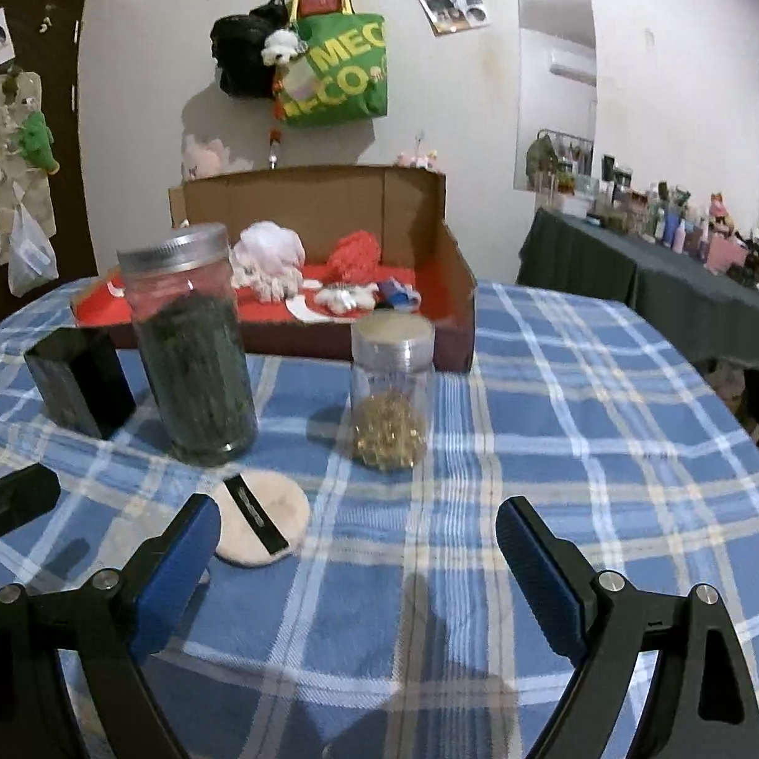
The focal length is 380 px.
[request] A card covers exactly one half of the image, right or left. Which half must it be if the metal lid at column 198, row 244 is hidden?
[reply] left
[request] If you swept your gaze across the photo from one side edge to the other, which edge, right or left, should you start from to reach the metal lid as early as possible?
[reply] left
